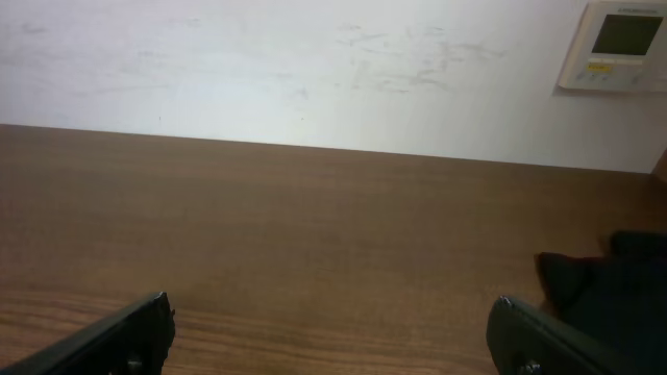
Measure how far the spot at <611, 195> and the wall control panel at <623, 42> are from each other. A rough figure will do.
Estimated: 24 cm.
the camera and the spot at <230, 302> less than 62 cm apart?
Yes
How far from the camera would you say the wall control panel at <623, 42> is? A rough figure will do.
Maybe 53 cm.
What's the depth to the spot at <533, 126>? A rough figure will do.
Depth: 61 cm.
what is distance of the spot at <618, 326> to the camera
A rough figure will do.
It's roughly 29 cm from the lens.
The spot at <625, 301> — depth? A rough figure will do.
32 cm.
What's the depth to the spot at <575, 228>? A rough figure will do.
About 46 cm.
